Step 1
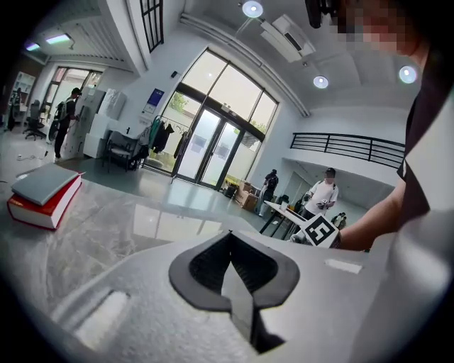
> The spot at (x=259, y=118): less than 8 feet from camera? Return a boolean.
false
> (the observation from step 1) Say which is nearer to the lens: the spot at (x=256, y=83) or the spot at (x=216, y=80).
That's the spot at (x=216, y=80).
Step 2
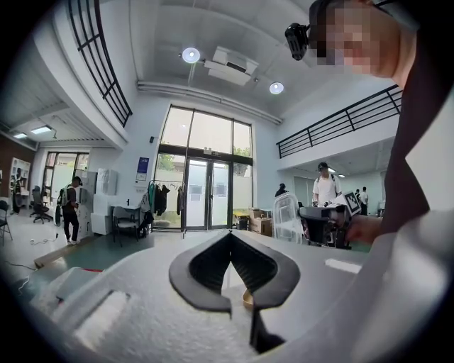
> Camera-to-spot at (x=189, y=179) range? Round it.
11 feet, roughly.
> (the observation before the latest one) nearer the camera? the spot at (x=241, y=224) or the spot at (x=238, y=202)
the spot at (x=241, y=224)
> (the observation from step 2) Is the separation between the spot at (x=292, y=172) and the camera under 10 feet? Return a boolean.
false
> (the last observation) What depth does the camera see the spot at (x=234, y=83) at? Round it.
It's about 11 feet away.
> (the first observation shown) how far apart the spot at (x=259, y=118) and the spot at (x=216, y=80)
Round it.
Looks like 7 feet.
